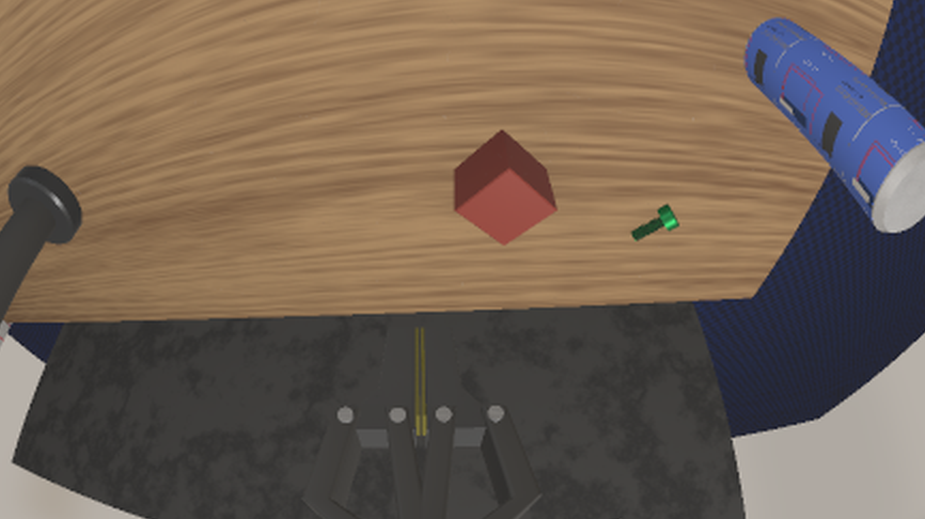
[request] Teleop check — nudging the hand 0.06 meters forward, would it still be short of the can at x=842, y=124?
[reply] Nope.
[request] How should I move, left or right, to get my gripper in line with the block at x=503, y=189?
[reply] right
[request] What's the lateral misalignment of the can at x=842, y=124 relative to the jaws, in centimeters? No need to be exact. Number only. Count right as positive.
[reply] 19
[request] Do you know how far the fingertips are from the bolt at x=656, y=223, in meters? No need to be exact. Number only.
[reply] 0.23
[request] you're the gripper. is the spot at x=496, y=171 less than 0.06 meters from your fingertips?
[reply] Nope.
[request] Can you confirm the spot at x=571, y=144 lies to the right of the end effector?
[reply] Yep.
